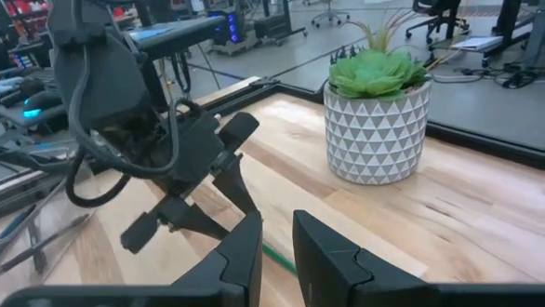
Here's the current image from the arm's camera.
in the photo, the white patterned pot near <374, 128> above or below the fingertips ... above
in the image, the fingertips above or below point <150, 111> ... below
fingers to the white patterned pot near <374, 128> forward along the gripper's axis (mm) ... 266
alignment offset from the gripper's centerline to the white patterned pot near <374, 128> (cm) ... right: 14.2 / down: 2.9
